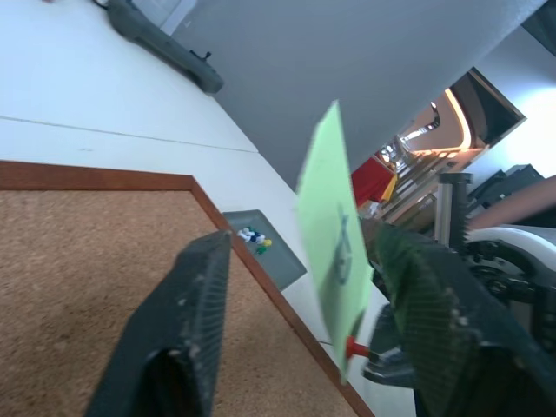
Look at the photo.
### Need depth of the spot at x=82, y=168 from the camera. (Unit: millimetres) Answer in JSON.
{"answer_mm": 208}

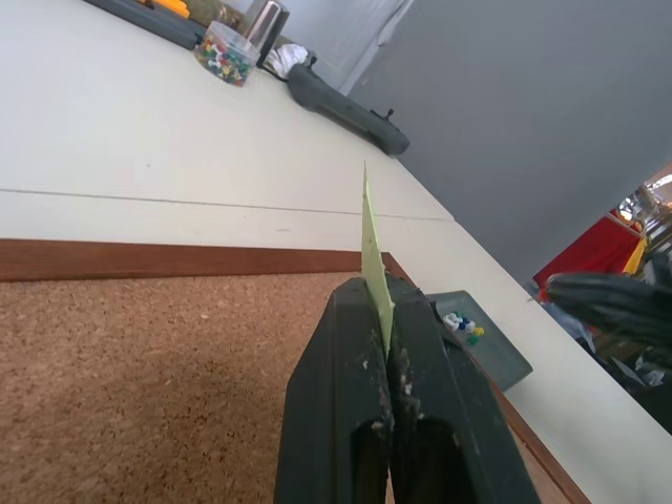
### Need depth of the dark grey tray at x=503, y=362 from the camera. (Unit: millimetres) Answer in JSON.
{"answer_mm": 356}

